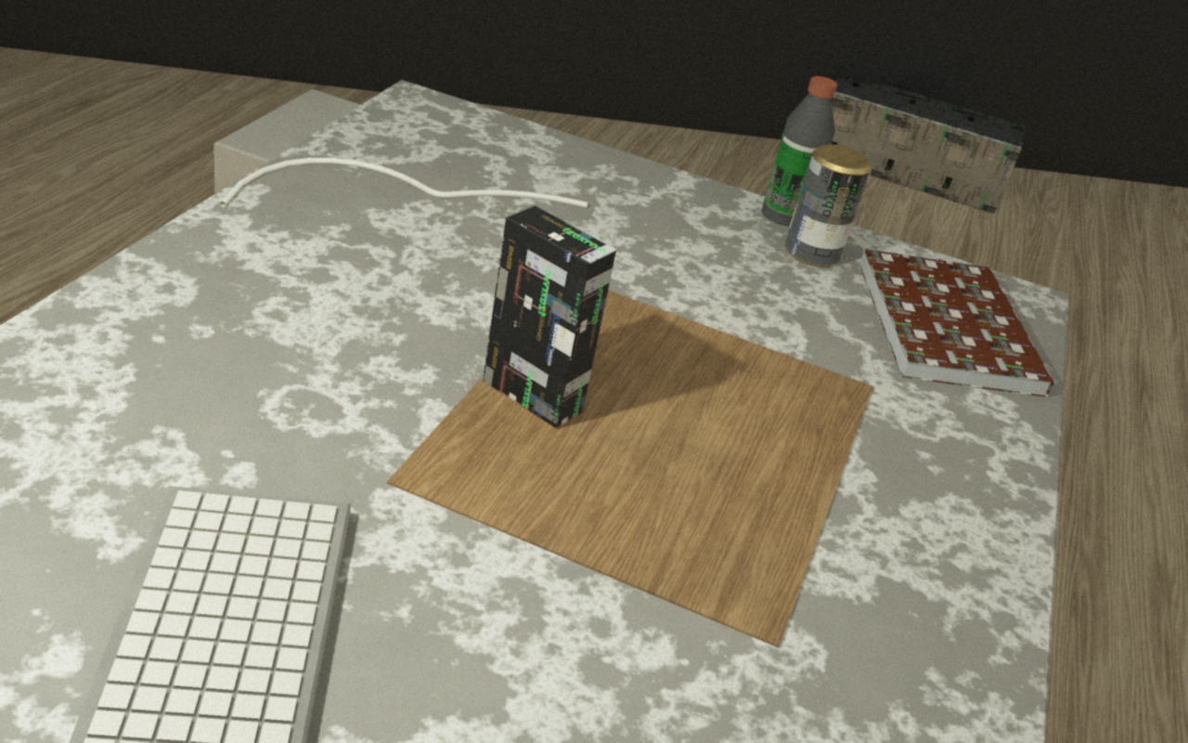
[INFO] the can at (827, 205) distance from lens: 125 centimeters
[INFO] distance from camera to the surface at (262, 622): 74 centimeters
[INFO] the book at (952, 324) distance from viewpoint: 121 centimeters
